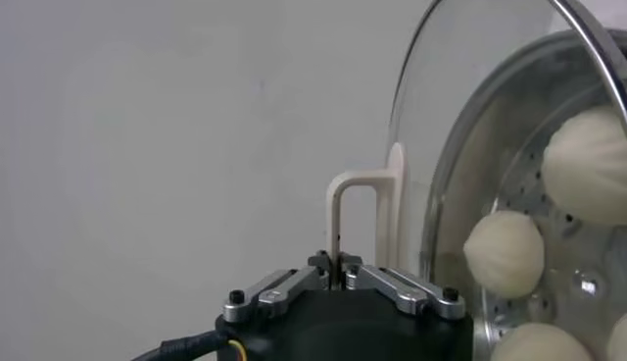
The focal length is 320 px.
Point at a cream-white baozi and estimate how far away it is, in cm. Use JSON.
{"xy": [504, 246], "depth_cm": 27.3}
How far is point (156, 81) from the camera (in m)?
0.534
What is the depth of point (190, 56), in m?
0.526
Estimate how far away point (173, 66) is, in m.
0.530
